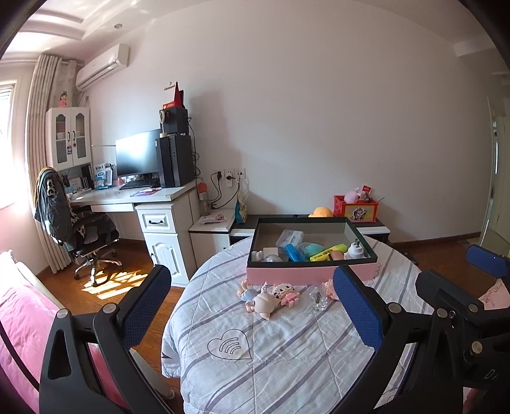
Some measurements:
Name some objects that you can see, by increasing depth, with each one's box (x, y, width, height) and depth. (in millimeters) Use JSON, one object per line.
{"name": "small doll toy", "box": [273, 283, 27, 25], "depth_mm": 330}
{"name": "small doll toy", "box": [237, 279, 23, 23], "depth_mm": 331}
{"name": "white bottle", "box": [346, 239, 19, 20], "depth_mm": 383}
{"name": "yellow highlighter", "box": [310, 244, 37, 17], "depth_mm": 416}
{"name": "clear plastic container", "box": [276, 229, 28, 20], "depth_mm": 495}
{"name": "pink and green box", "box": [247, 217, 133, 69], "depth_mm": 571}
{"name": "black computer tower", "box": [156, 133, 39, 55], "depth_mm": 1225}
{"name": "red toy box", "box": [333, 196, 46, 26], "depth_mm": 1313}
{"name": "computer monitor", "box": [115, 129, 45, 47], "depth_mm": 1445}

